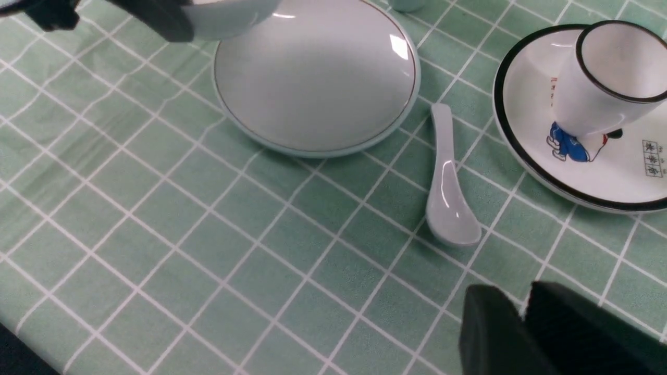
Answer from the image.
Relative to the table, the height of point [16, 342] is 0.0 cm.
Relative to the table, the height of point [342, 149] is 2.0 cm.
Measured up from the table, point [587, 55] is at 8.0 cm.
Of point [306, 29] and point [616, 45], point [616, 45] is higher.
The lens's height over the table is 35.3 cm.
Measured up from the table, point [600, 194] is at 1.5 cm.
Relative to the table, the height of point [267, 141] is 1.9 cm.
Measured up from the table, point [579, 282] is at 0.0 cm.
